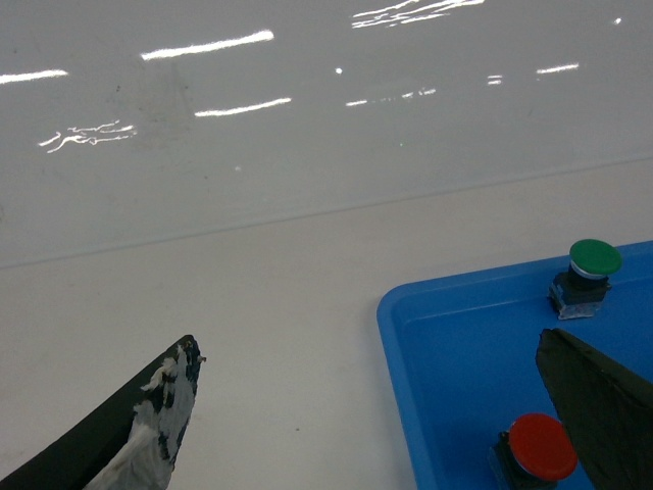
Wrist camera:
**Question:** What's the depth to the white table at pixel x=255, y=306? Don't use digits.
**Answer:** forty-four centimetres

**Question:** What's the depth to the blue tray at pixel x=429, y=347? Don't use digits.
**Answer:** thirty-eight centimetres

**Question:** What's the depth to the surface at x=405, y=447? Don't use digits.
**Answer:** thirty-two centimetres

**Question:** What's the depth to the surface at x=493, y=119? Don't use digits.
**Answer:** fifty-one centimetres

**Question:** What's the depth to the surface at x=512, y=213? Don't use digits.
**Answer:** fifty centimetres

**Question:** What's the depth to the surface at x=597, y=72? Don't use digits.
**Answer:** fifty centimetres

